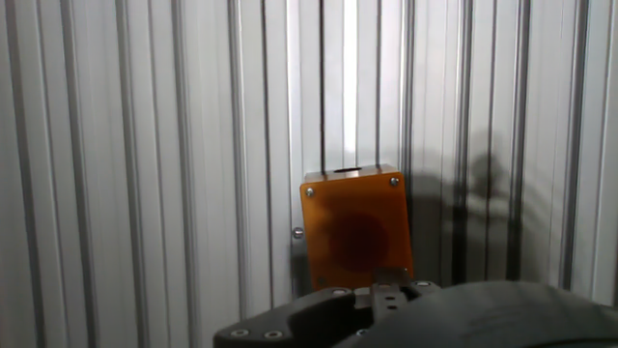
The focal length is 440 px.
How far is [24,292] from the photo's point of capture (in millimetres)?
378

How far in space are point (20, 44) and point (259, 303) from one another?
0.943 feet

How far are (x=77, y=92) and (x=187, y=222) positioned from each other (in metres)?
0.138

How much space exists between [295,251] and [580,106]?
10.14 inches

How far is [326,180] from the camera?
306 millimetres

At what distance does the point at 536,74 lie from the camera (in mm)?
346

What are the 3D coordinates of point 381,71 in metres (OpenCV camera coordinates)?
(0.053, -0.084, 0.349)

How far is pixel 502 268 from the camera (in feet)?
1.205

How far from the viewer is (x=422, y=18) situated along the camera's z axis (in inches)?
13.51

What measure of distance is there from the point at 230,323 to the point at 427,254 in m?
0.179

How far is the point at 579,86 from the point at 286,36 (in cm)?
23.6

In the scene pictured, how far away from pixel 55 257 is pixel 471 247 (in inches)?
13.88

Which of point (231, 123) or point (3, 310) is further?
point (3, 310)

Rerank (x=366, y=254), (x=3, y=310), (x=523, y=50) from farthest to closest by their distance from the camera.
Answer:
(x=3, y=310) > (x=523, y=50) > (x=366, y=254)

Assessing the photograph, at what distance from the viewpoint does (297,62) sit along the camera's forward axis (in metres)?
0.350

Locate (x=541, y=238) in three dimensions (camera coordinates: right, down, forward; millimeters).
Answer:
(187, 52, 363)

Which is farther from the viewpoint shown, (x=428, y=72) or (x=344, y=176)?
(x=428, y=72)

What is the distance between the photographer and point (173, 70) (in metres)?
0.353

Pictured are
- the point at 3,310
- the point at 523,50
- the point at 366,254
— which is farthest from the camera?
the point at 3,310

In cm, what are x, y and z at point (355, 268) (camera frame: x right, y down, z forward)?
(2.8, 6.3, 30.0)

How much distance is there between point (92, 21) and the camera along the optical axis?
1.147 ft

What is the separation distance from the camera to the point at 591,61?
34.4cm

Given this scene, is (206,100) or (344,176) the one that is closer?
(344,176)
